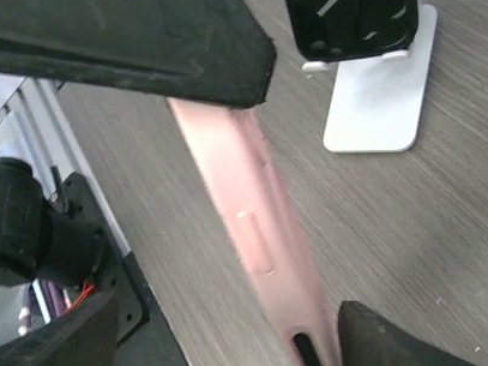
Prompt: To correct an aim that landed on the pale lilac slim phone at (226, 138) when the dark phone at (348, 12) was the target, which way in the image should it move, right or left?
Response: right

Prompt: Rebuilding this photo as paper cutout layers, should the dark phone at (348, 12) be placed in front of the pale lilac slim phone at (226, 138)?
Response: no

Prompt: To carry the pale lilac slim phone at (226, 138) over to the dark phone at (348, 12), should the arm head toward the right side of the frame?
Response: yes

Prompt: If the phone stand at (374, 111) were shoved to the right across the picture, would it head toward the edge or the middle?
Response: the edge

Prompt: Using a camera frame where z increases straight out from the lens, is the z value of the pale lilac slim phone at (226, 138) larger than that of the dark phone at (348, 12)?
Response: no

